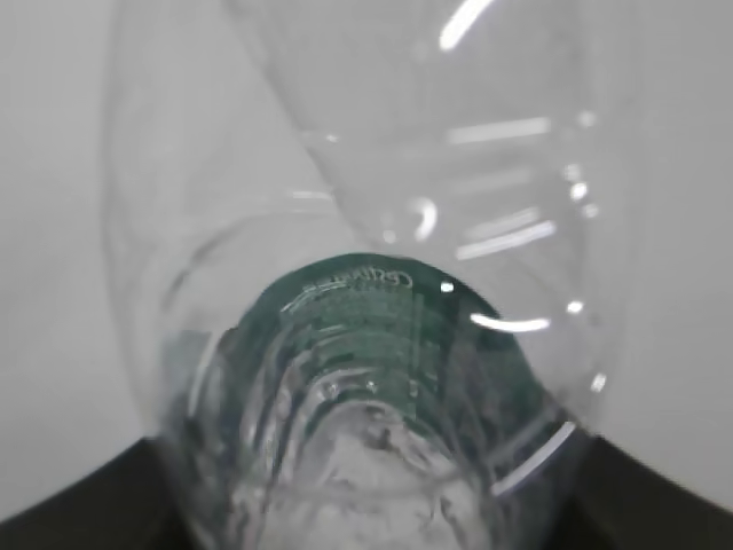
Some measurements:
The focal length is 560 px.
**From where this photo was taken, how far away is point (572, 496)?**
6.9 cm

**What's the distance from my viewpoint to point (22, 128)?**
26.3 cm

**Where along the depth axis is point (77, 95), counting from the camera?**
29.7 cm

**What's the distance from my viewpoint to point (174, 526)?**
6.8 cm

**How far is point (1, 143) from point (100, 523)?**
24.5 cm

**Next, the distance between point (572, 496) and point (77, 95).**
31.0 cm

**What is the direct line distance between point (174, 526) and point (22, 128)?**
25.6 cm

